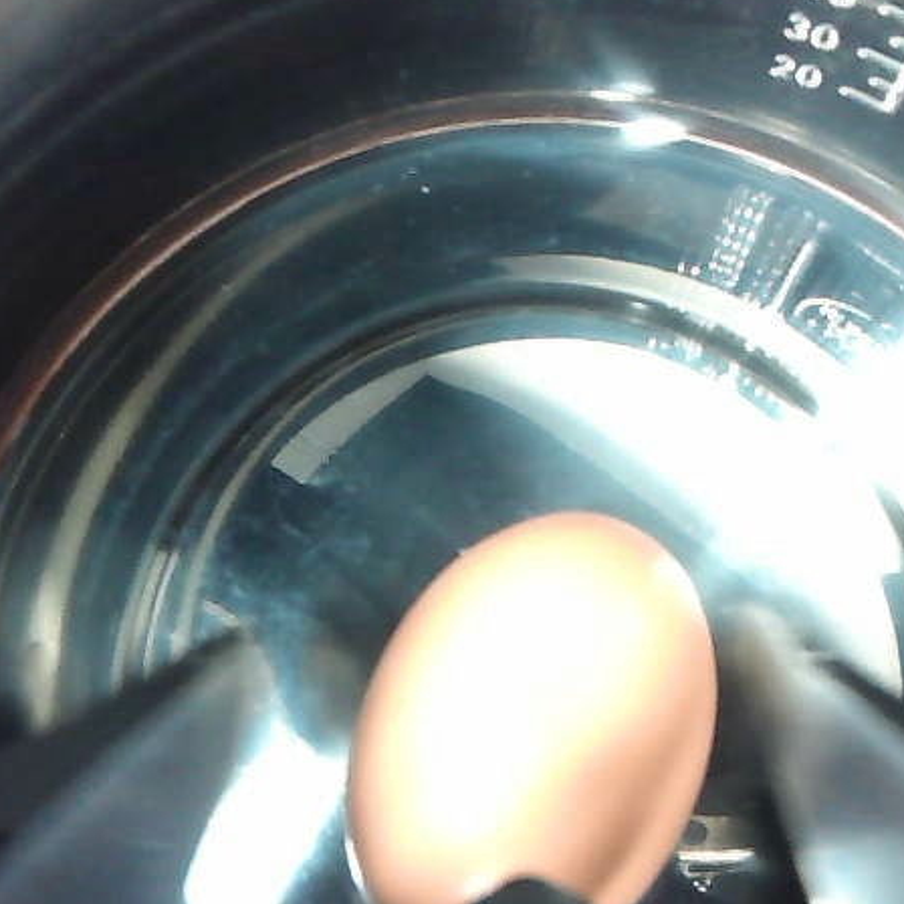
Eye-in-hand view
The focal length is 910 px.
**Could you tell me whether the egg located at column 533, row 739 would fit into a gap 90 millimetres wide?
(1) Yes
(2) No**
(1) Yes

